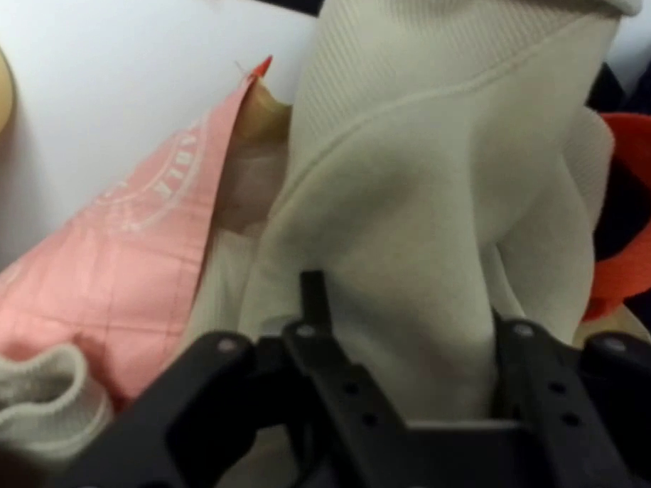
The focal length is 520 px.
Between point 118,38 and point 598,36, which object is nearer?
point 598,36

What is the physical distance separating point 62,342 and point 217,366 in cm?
6.5

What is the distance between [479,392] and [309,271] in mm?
54

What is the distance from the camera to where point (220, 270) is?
0.527 ft

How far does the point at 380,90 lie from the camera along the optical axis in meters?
0.137

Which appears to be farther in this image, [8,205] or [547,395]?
[8,205]

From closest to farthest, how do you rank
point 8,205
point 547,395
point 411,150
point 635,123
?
point 547,395
point 411,150
point 635,123
point 8,205

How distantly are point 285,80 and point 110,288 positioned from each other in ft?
0.465

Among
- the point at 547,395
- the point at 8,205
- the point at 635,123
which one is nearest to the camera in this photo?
the point at 547,395

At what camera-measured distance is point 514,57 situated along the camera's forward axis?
0.140 m

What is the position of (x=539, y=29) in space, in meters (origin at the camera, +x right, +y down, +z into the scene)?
(0.055, -0.056, 0.140)

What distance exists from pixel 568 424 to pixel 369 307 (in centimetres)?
6.0

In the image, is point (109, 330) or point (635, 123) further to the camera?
point (635, 123)

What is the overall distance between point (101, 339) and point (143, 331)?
1.2 cm

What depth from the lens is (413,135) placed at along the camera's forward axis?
0.132 meters

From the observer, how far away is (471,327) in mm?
135

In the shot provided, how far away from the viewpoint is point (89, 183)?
0.941ft

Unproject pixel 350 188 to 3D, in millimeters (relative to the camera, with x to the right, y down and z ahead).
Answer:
(6, -14, 135)

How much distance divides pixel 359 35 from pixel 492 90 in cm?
3.8

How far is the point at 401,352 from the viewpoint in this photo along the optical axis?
0.141m

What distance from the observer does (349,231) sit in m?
0.140

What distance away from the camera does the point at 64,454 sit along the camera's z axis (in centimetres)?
13.4

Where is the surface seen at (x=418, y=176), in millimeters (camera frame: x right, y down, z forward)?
(23, -17, 133)
